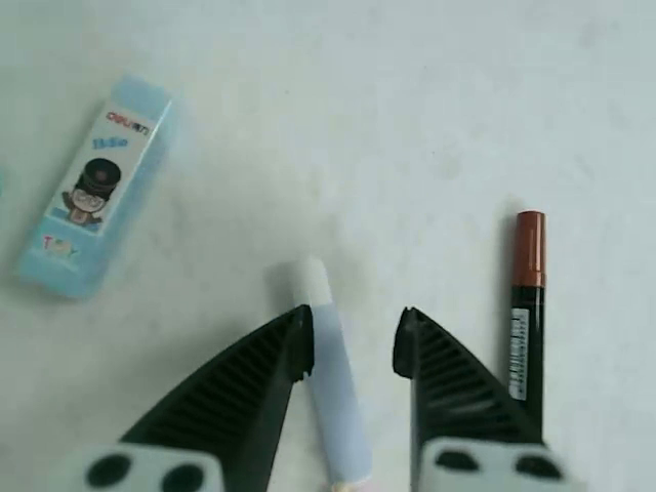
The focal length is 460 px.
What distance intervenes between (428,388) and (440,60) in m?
0.11

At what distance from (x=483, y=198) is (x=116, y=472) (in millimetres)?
131

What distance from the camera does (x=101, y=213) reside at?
12.5cm

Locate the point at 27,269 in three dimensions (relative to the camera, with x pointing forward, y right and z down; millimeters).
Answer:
(120, -80, 6)

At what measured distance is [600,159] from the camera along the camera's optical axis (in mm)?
169

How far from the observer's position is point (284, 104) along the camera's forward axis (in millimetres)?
147

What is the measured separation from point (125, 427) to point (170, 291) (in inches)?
1.58

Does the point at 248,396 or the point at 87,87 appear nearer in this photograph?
the point at 248,396

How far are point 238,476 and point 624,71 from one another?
18.8cm

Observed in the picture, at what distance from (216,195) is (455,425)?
0.309 ft

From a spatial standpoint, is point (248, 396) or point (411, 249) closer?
point (248, 396)

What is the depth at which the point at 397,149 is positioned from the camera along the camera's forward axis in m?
0.15

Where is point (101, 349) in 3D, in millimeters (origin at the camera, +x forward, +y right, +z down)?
(131, -67, 29)

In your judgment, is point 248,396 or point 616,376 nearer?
point 248,396

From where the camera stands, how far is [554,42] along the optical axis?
16.8cm

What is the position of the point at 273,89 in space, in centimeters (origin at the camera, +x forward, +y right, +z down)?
(14.6, -2.0, -4.9)

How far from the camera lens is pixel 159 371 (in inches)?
5.29

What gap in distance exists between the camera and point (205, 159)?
141 millimetres

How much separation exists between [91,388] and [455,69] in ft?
0.50

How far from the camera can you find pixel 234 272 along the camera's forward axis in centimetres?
14.0

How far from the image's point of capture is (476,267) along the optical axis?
0.15 meters
